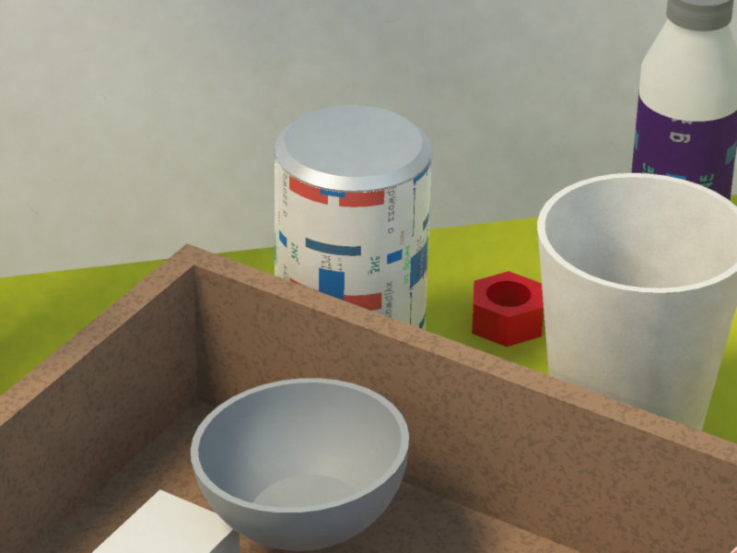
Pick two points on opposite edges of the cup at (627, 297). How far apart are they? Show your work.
Real size: about 9.9 cm
Opposite edges: (600, 393), (662, 175)
Size in pixels = sqrt((662 - 600)^2 + (393 - 175)^2) = 227 px
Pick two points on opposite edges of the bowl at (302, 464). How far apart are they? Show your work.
Real size: about 8.3 cm
Opposite edges: (193, 464), (405, 464)
Size in pixels = 405 - 193 = 212 px
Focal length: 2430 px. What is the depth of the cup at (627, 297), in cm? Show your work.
Depth = focal length * real size / size in pixels = 2430 * 9.9 / 227 = 106.0 cm
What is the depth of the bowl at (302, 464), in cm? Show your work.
Depth = focal length * real size / size in pixels = 2430 * 8.3 / 212 = 95.1 cm
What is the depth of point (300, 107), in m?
1.474
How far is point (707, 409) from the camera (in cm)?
102.8
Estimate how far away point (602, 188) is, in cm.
102.5
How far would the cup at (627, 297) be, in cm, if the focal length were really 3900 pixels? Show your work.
Depth = focal length * real size / size in pixels = 3900 * 9.9 / 227 = 170.1 cm
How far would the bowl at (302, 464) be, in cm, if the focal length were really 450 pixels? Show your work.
Depth = focal length * real size / size in pixels = 450 * 8.3 / 212 = 17.6 cm
